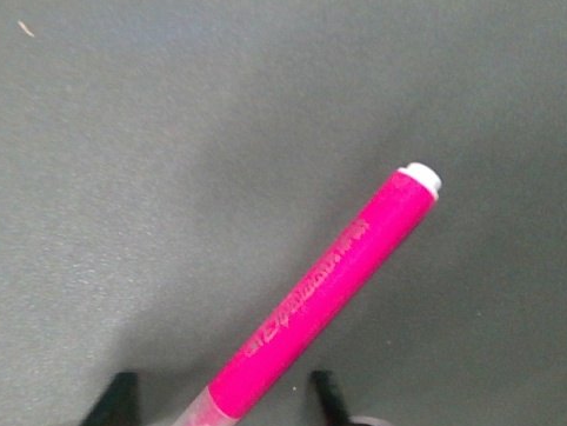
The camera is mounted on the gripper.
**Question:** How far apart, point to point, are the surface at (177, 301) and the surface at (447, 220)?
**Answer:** The distance is about 9.5 cm.

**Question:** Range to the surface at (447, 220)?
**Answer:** Estimated at 15.6 cm.

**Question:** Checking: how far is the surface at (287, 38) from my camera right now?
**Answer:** Roughly 15.1 cm.

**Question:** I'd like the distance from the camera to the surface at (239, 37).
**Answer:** Roughly 15.0 cm.

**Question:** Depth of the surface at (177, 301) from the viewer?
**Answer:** Approximately 15.1 cm.

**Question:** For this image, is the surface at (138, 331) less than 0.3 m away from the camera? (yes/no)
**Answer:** Yes

